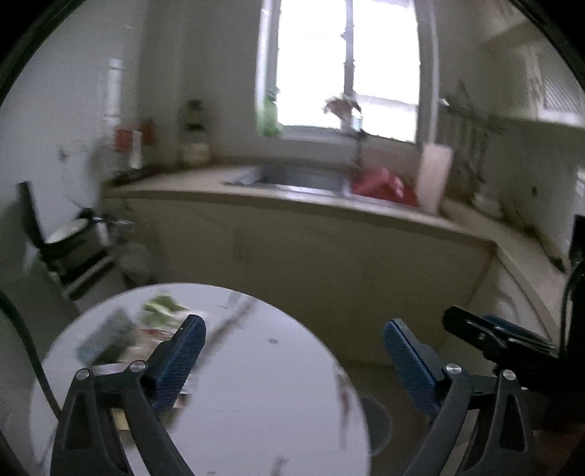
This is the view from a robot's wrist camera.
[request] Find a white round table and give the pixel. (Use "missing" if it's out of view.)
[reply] 256,403
